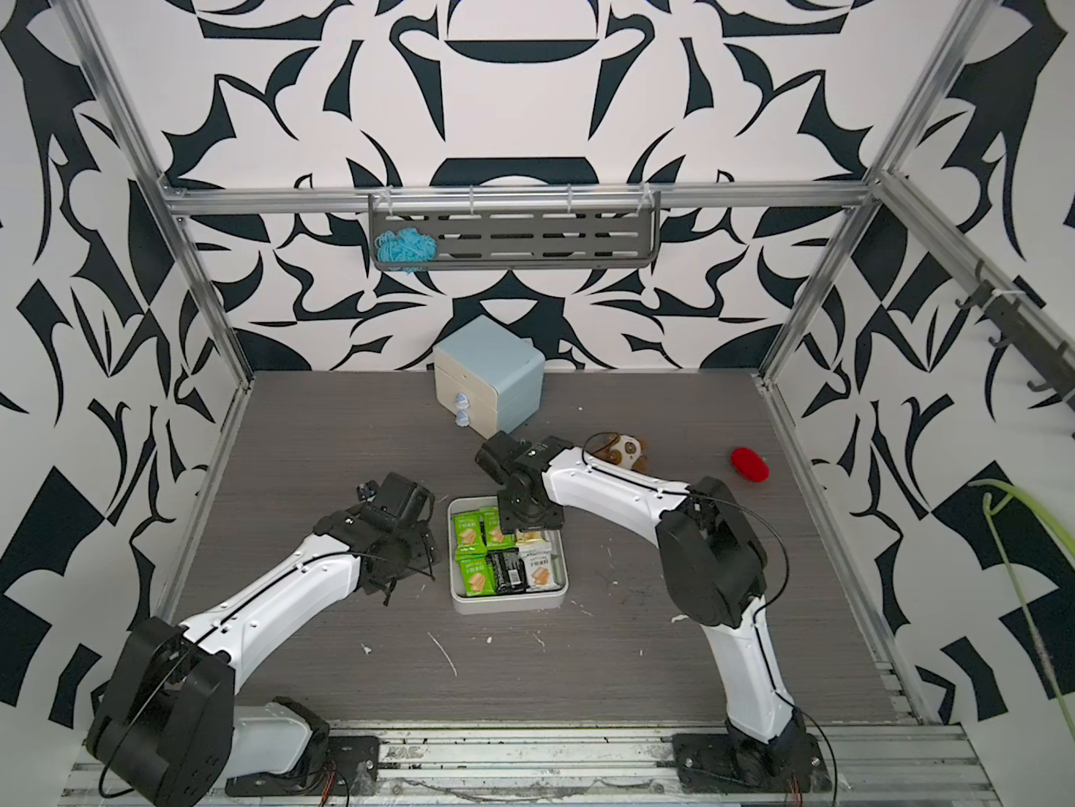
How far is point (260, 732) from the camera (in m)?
0.550
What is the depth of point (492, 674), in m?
0.839
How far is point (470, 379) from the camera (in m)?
1.019
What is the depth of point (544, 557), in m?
0.915
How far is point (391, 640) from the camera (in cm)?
86.6
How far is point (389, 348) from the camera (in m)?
1.213
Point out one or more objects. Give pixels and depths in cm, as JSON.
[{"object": "white storage box", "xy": [462, 603], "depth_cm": 85.7}, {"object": "white cookie packet", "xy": [536, 559], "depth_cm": 91.5}, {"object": "brown white plush toy", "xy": [627, 451], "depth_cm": 105.0}, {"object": "black cookie packet", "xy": [507, 567], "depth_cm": 90.4}, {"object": "red oval object", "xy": [752, 465], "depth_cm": 107.2}, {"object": "small white bottle", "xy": [463, 401], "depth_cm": 106.2}]
